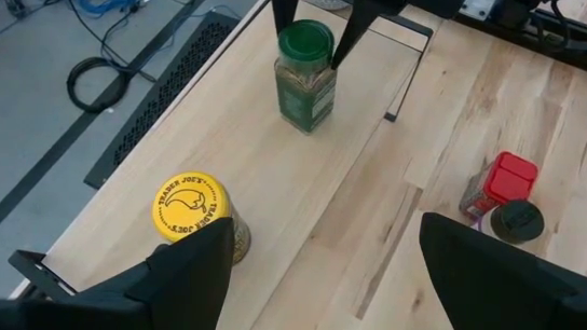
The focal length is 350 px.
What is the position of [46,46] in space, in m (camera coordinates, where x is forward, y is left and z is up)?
(1.722, 1.212, 0.581)

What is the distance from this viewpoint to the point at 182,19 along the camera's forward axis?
69.58 inches

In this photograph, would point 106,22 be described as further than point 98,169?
Yes

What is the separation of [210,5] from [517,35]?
157.7 centimetres

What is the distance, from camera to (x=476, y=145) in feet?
1.686

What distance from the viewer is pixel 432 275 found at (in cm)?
9.6

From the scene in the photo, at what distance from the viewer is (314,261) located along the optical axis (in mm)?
452

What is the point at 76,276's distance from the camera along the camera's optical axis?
311 mm

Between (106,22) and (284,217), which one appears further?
(106,22)

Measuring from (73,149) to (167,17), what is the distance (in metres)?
0.795

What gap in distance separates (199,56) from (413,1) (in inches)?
32.97

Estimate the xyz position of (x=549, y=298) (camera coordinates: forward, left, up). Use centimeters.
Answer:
(5.7, -4.3, -2.2)

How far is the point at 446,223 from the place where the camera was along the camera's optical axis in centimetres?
9.3

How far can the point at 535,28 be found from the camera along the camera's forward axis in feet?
1.897

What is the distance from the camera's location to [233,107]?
37.9cm

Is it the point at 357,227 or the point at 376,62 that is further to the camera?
the point at 357,227

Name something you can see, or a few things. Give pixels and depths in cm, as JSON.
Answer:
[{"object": "green-lidded jar", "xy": [306, 76], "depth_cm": 28.7}]

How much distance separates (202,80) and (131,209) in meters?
0.160
